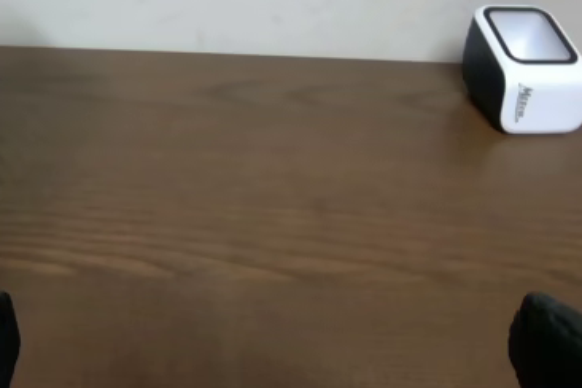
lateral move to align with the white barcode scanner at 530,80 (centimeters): right by 23.9
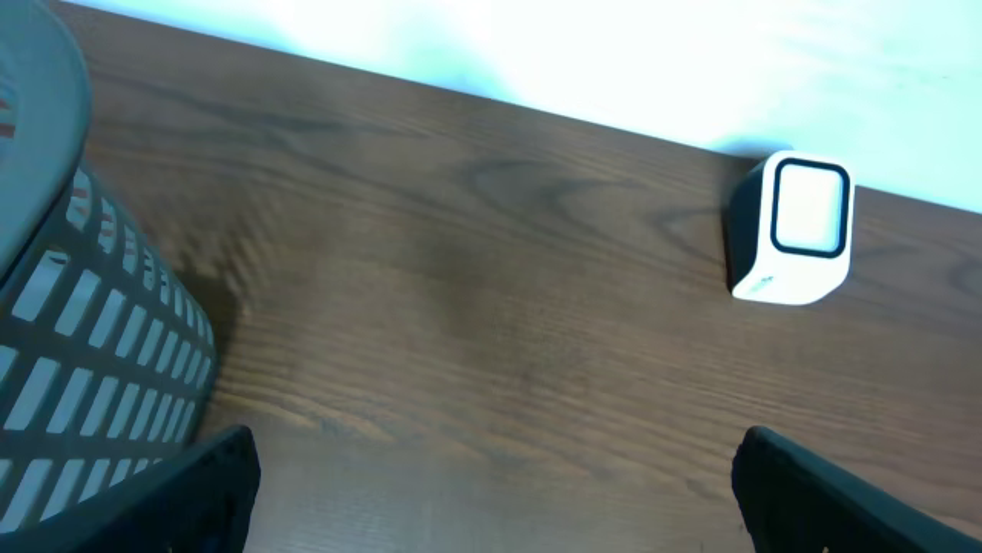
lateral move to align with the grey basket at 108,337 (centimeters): left by 17.6
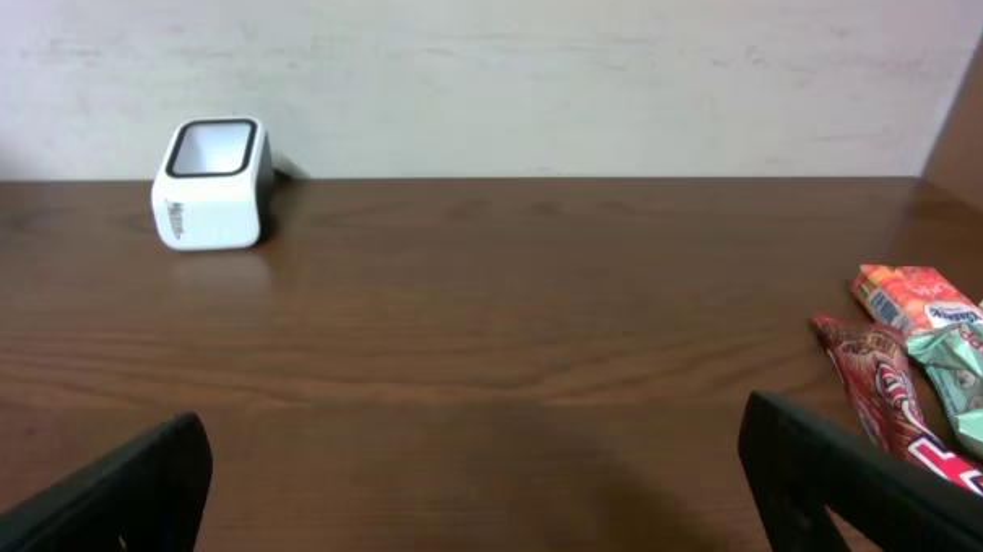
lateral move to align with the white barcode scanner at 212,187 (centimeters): left by 21.8
